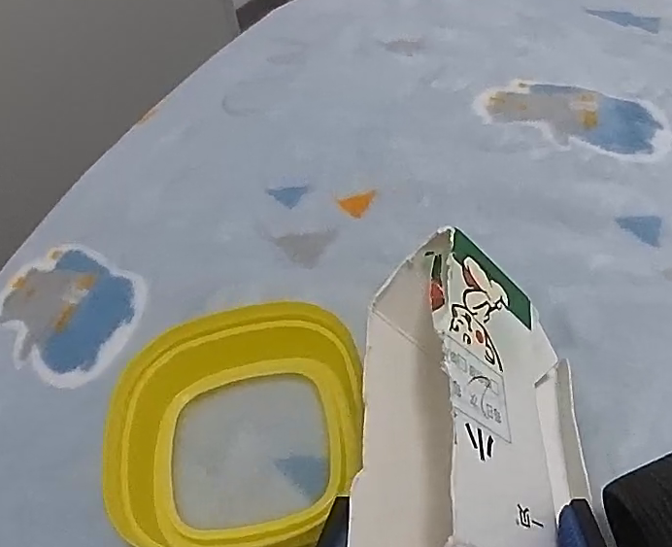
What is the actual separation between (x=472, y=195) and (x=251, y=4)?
70.25 inches

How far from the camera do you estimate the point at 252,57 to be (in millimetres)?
363

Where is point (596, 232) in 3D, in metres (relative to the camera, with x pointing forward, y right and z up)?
(0.190, 0.088, 0.016)

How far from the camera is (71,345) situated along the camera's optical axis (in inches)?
8.09

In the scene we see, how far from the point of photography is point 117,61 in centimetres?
69.1

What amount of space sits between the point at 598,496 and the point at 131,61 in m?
0.755

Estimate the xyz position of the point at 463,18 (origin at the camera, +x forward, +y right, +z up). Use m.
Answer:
(0.354, 0.074, 0.166)

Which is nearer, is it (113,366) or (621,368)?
(621,368)

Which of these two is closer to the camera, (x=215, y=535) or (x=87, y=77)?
(x=215, y=535)

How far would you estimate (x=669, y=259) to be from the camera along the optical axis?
0.573ft

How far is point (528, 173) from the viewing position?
22.1cm

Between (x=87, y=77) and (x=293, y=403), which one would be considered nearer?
(x=293, y=403)

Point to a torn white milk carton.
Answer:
(460, 491)

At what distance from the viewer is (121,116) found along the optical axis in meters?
0.721

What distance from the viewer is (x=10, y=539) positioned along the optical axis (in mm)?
152

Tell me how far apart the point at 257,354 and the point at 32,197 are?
0.564m

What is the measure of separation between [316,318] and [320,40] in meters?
0.254

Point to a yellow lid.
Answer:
[231, 438]

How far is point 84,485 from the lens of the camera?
160mm
